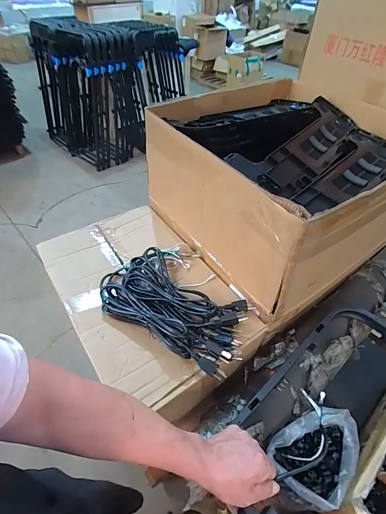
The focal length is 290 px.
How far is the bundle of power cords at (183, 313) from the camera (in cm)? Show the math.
Opposite edges: (102, 277), (241, 359)
True size: about 36.9 cm
Apparent size = sqrt((241 - 102)^2 + (359 - 277)^2) = 161 px
Depth = focal length * true size / apparent size = 290 * 36.9 / 161 = 66.5 cm
